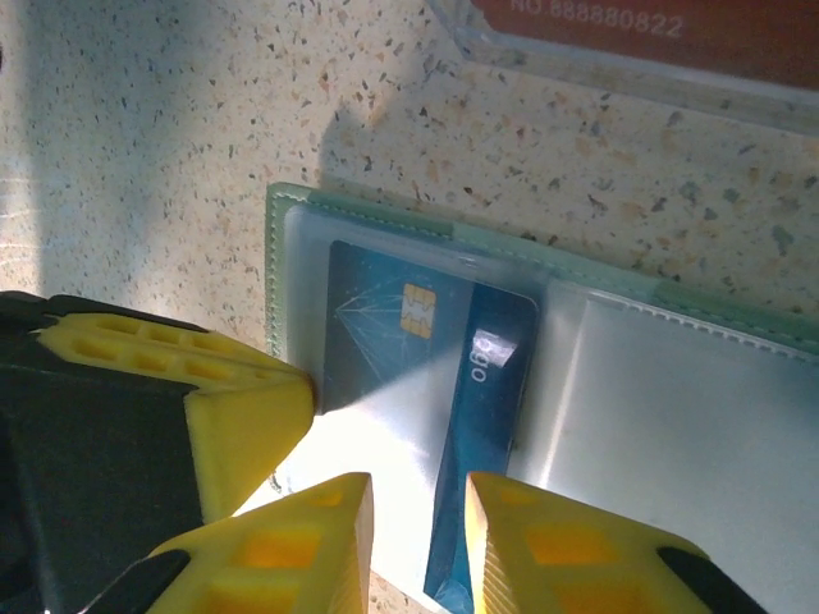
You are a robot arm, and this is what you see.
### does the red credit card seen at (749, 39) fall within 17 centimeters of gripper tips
yes

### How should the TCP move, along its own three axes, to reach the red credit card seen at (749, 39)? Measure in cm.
Using the gripper's own axes, the move from the fingertips to the red credit card seen at (749, 39) is 4.2 centimeters to the right, 7.6 centimeters up and 0.6 centimeters forward.

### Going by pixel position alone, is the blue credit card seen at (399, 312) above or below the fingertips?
The blue credit card seen at (399, 312) appears above the fingertips in the picture.

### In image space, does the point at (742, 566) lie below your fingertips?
Yes.

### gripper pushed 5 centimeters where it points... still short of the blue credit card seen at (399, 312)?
no

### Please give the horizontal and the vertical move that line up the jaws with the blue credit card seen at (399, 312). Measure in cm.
Move 0.4 centimeters to the left and 2.2 centimeters up to align with the blue credit card seen at (399, 312).

